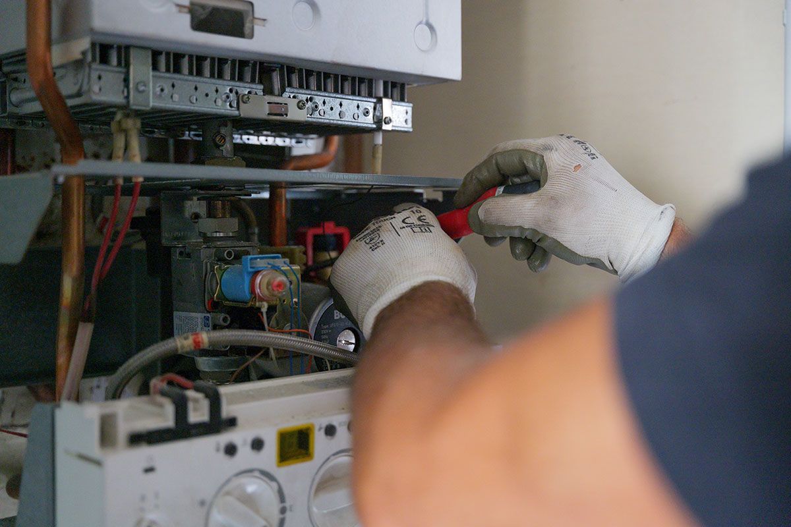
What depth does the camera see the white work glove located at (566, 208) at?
91.2 cm.

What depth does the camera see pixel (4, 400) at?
104.9 cm.

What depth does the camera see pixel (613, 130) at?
115.9 cm.

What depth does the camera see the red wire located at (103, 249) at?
81.3 cm.

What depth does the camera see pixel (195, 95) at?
84.7 cm.

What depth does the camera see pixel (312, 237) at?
111.6 cm.

